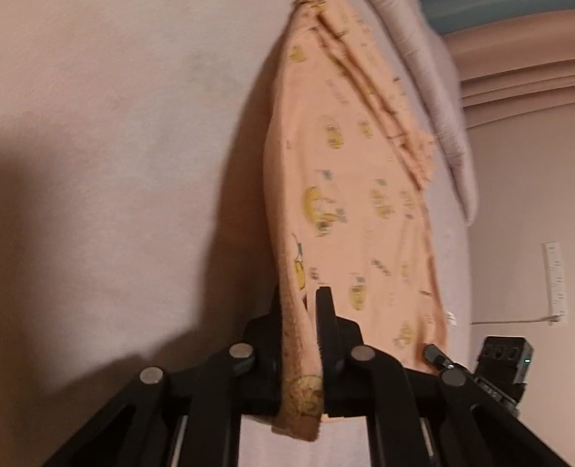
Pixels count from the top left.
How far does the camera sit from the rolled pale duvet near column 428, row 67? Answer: approx. 547 mm
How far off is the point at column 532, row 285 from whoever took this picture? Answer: approx. 991 mm
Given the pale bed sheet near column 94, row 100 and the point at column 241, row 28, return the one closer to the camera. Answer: the pale bed sheet near column 94, row 100
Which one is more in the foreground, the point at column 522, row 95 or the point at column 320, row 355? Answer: the point at column 320, row 355
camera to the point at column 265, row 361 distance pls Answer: approx. 88 mm
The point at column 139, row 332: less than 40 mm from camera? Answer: no
